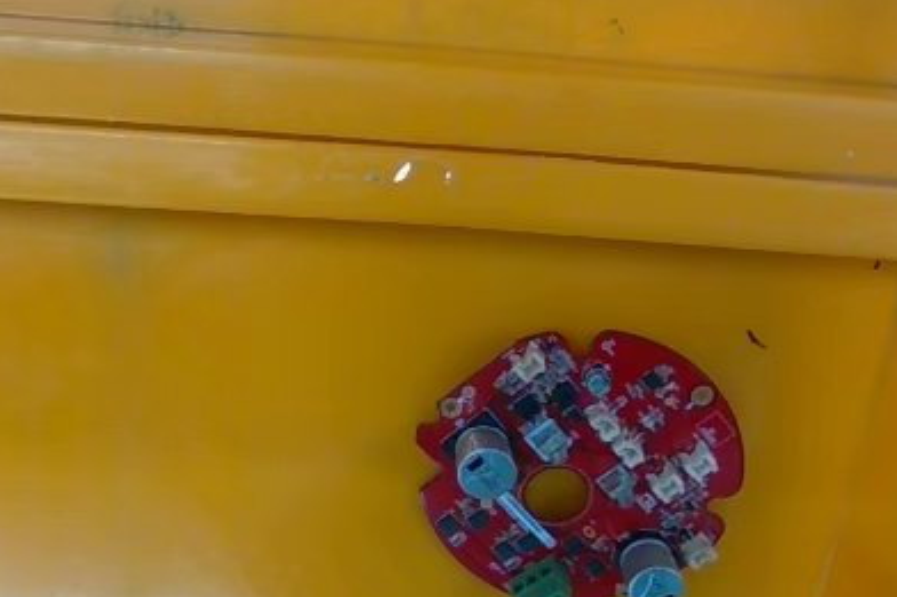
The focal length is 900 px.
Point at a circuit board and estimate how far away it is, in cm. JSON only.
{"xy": [646, 438], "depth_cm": 25.3}
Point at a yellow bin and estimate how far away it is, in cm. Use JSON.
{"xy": [161, 133], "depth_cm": 17.3}
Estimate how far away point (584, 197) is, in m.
0.180
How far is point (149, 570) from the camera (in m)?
0.278
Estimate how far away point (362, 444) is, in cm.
26.5
